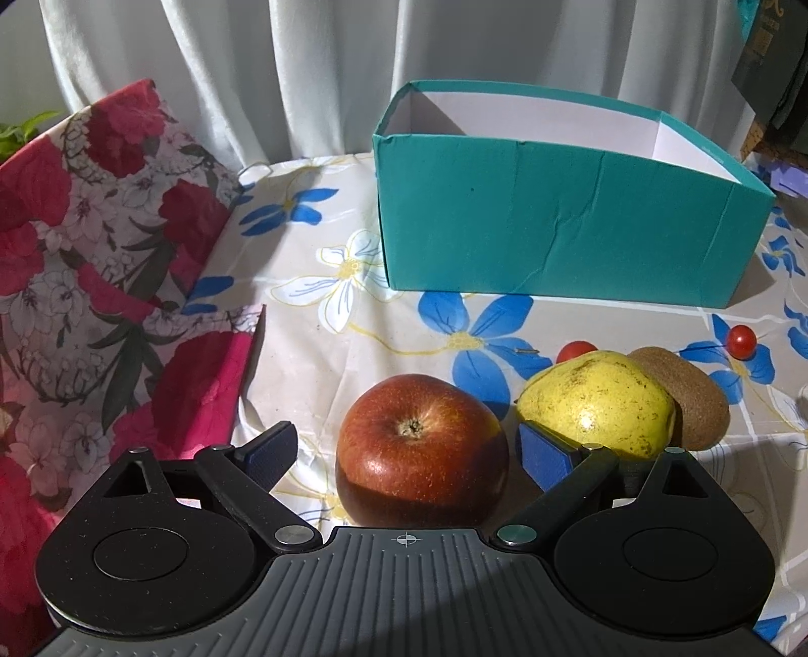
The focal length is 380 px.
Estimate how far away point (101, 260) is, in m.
0.214
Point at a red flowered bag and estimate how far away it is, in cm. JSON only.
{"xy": [91, 263], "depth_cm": 20.4}
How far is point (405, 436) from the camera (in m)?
0.123
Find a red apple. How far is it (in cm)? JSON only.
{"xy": [422, 448], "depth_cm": 11.7}
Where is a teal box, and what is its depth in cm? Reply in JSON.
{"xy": [556, 223], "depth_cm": 20.5}
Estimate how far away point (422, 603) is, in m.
0.045
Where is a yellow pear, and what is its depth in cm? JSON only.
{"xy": [599, 402], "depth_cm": 13.1}
